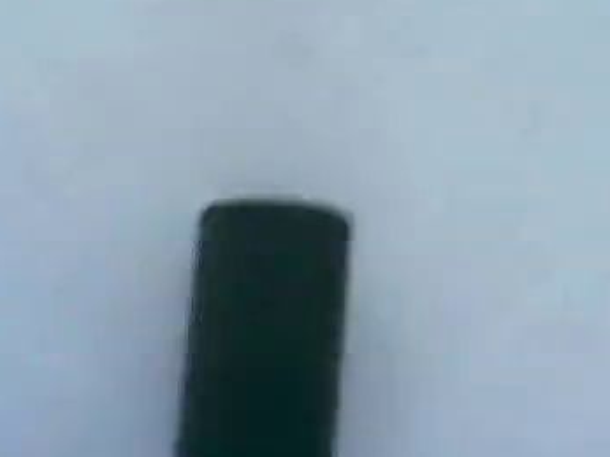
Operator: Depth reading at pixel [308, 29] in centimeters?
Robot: 23.2 centimetres
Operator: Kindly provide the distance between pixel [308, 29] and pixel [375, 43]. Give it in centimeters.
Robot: 2.0 centimetres
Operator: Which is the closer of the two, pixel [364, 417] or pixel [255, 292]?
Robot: pixel [255, 292]
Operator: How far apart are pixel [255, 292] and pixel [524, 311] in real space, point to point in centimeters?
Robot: 8.9 centimetres
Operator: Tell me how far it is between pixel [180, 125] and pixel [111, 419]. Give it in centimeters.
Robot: 9.5 centimetres
